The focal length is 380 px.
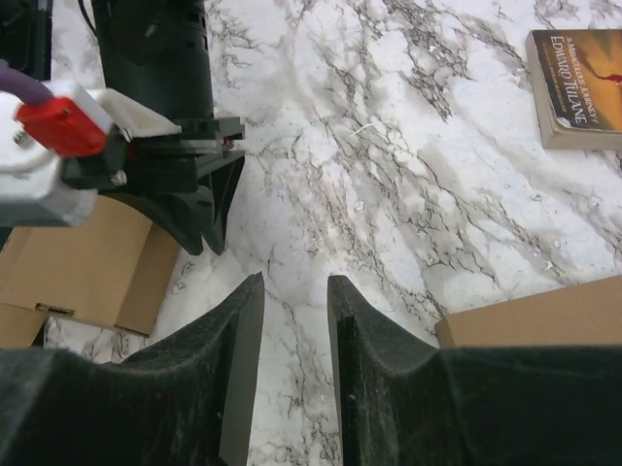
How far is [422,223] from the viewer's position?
311mm

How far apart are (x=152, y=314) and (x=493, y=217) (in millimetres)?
280

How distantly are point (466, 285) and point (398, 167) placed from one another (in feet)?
0.377

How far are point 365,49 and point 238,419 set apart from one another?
0.385m

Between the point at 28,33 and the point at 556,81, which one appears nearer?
the point at 556,81

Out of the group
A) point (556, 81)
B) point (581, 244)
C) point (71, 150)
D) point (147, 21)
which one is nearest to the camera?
point (71, 150)

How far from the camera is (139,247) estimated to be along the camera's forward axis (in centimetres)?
26.8

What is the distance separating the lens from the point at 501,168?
32.4 centimetres

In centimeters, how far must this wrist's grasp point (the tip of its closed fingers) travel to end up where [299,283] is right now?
15.3

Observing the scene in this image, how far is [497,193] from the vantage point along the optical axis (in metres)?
0.315

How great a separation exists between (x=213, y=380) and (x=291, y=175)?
0.282 metres

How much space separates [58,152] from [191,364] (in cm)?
9.9

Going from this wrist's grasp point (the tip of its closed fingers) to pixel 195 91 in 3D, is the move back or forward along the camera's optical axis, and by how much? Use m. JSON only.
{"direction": "forward", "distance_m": 0.052}

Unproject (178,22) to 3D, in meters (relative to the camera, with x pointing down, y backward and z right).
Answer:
(-0.105, -0.188, -0.067)

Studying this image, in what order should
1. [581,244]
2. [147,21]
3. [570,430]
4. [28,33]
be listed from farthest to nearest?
[28,33] → [581,244] → [147,21] → [570,430]

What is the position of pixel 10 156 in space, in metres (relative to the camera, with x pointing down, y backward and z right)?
(-0.026, -0.124, -0.099)

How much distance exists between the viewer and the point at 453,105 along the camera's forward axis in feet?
1.160

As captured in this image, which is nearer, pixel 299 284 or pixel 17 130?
pixel 17 130

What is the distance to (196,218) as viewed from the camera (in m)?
0.242

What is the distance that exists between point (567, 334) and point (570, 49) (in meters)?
0.269

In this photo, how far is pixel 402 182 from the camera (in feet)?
1.074

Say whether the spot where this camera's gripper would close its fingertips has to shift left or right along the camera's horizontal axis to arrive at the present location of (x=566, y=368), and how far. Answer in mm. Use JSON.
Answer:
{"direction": "right", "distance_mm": 29}

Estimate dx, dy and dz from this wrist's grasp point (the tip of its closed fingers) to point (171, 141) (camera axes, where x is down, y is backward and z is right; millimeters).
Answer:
(-63, -33, -61)

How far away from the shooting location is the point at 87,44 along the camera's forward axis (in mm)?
433

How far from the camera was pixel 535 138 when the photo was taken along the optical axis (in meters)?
0.332

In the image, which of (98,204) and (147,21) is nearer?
(147,21)

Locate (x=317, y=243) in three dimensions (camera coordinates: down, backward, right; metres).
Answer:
(0.007, -0.313, 0.004)
